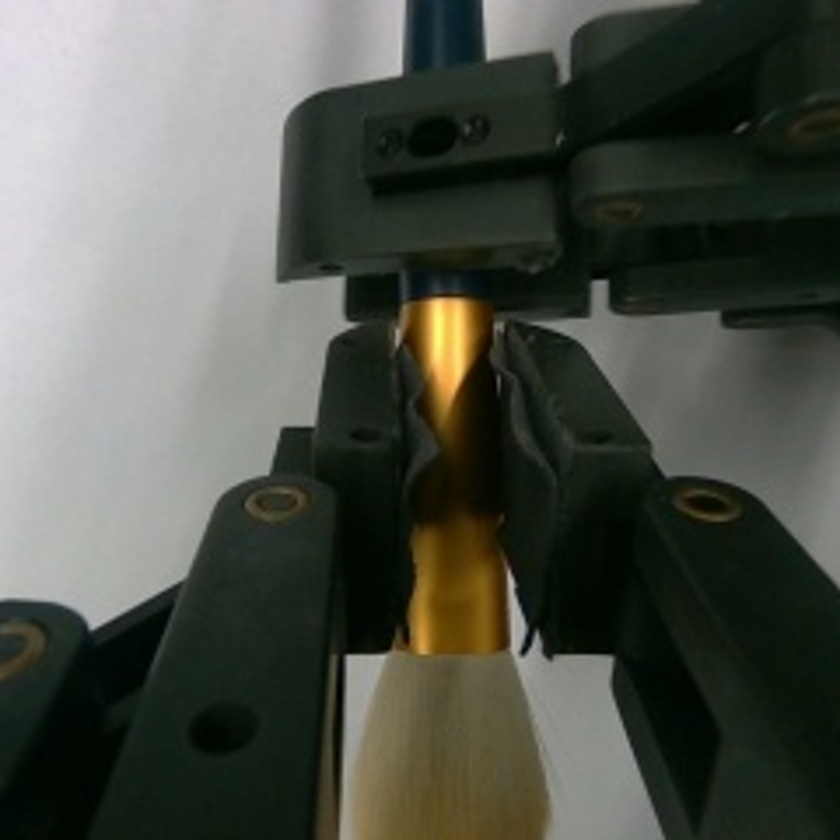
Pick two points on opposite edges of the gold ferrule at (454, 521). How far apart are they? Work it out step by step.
True size: about 4.4 cm
Edge pixels: (447, 298), (459, 651)
Size in the image = sqrt((459 - 447)^2 + (651 - 298)^2) = 353 px
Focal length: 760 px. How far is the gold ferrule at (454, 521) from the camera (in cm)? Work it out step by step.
Depth = focal length * true size / size in the image = 760 * 4.4 / 353 = 9.5 cm
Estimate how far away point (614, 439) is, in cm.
7.6
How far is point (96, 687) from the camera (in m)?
0.063
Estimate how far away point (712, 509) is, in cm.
7.5
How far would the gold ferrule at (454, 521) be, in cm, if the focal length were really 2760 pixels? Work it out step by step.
Depth = focal length * true size / size in the image = 2760 * 4.4 / 353 = 34.4 cm
